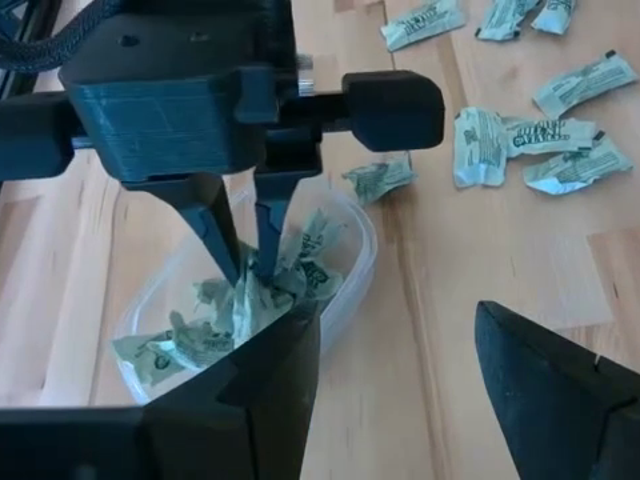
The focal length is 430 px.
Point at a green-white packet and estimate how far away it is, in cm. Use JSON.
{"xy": [610, 74], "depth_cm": 26.2}
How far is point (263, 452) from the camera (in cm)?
6.3
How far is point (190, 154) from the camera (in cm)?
12.7
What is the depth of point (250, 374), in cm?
6.7
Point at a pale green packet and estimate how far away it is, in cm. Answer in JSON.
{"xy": [567, 174], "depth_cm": 24.2}
